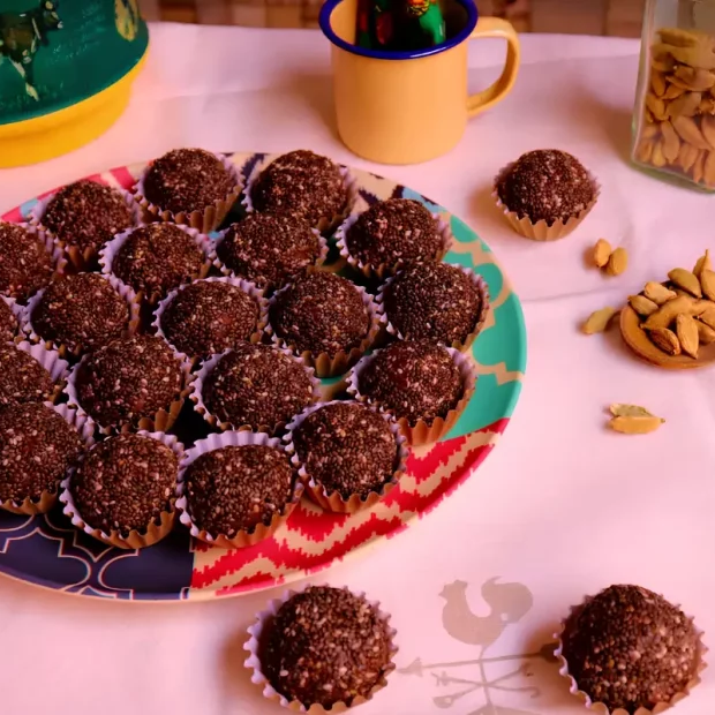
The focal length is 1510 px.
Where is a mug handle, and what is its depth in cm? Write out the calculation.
Position in the image: (507, 70)
Endpoints: (488, 107), (503, 20)
Apparent span = √((503 - 488)² + (107 - 20)²) = 88 px
True span ≈ 4.2 cm
Distance = focal length × true span / apparent span = 1510 × 4.2 / 88 = 72.1 cm
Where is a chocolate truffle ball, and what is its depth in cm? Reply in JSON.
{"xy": [23, 452], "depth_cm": 54.6}
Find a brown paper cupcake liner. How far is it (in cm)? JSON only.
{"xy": [25, 347], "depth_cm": 59.5}
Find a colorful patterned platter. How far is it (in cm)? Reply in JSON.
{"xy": [174, 555], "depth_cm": 54.6}
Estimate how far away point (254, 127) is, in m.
0.75
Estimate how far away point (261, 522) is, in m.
0.54
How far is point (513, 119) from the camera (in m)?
0.74
